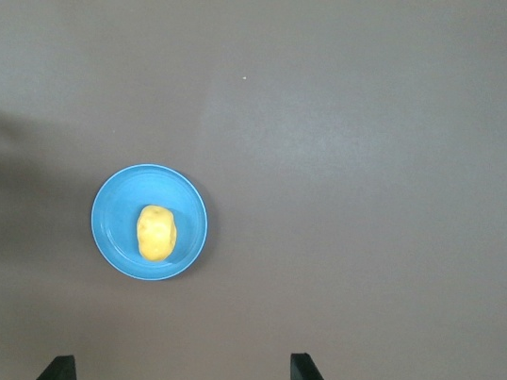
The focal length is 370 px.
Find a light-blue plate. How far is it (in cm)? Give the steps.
Location: (139, 186)
Edges: (91, 222), (206, 222)
Apparent span = 206 - 91 = 115 px
Real span ≈ 19.7 cm
Depth = focal length × real span / apparent span = 370 × 19.7 / 115 = 63.4 cm
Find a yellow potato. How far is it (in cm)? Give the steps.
Location: (155, 228)
Edges: (156, 206), (156, 260)
Apparent span = 260 - 206 = 54 px
Real span ≈ 8.9 cm
Depth = focal length × real span / apparent span = 370 × 8.9 / 54 = 61.0 cm
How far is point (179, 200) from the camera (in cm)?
62.1
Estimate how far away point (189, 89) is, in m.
0.593
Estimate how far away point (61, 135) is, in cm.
62.3
